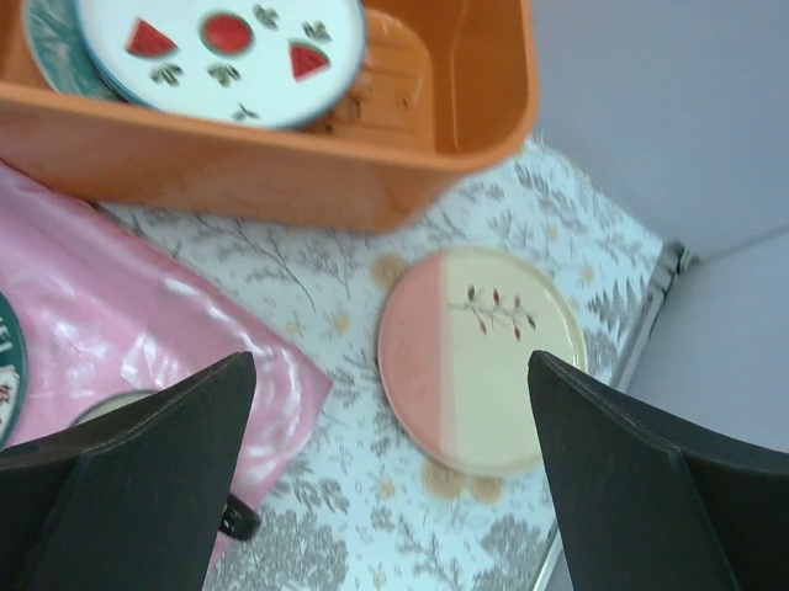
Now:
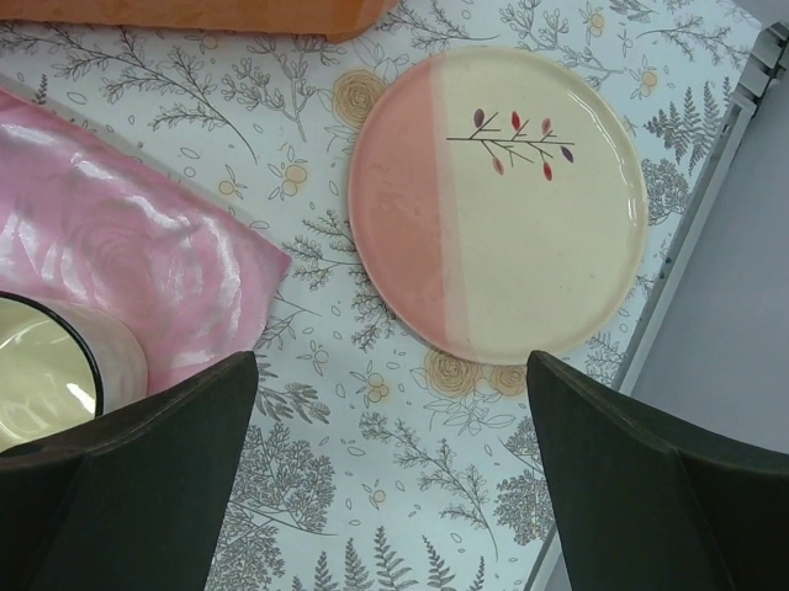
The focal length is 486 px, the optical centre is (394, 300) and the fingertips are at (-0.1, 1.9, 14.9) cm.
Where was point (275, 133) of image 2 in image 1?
[329, 292]
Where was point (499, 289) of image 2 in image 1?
[480, 417]
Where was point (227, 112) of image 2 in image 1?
[298, 275]
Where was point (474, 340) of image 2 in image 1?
[460, 453]
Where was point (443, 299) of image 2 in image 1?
[439, 421]
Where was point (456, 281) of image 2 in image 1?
[450, 407]
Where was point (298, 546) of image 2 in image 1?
out of view
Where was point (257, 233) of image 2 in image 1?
[312, 362]
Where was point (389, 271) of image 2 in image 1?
[402, 397]
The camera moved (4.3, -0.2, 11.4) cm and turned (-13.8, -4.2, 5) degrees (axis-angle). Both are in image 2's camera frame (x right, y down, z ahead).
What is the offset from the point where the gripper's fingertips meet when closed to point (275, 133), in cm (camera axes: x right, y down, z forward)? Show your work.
In image 1: (329, 292)
Lens distortion: small
Corrected for the turn = (329, 292) rotated by (13.8, 4.2, -5) degrees = (358, 177)
Parallax in x = 358 − 275 = 83 px
Pixels from centre = 358 − 394 = -36 px
Depth = (focal length × move right − pixels from centre × move ahead) / parallax = (486 × 4.3 − (-36) × 11.4) / 83 = (2089.8 − (-410.4)) / 83 = 2500.2 / 83 = 30.1 cm
Right of the camera ≈ -7.4 cm
Down from the camera ≈ -10.5 cm
Offset = (right, down, depth) − fingertips = (-7.4, -10.5, 30.1) − (-0.1, 1.9, 14.9) = (-7.3, -12.4, 15.2) cm
Between the fingers? no
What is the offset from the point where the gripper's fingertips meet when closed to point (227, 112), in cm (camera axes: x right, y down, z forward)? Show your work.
In image 1: (298, 275)
Lens distortion: small
Corrected for the turn = (298, 275) rotated by (13.8, 4.2, -5) degrees = (324, 162)
Parallax in x = 324 − 227 = 97 px
Pixels from centre = 324 − 394 = -70 px
Depth = (focal length × move right − pixels from centre × move ahead) / parallax = (486 × 4.3 − (-70) × 11.4) / 97 = (2089.8 − (-798)) / 97 = 2887.8 / 97 = 29.8 cm
Right of the camera ≈ -10.4 cm
Down from the camera ≈ -11.7 cm
Offset = (right, down, depth) − fingertips = (-10.4, -11.7, 29.8) − (-0.1, 1.9, 14.9) = (-10.3, -13.6, 14.9) cm
Between the fingers? no
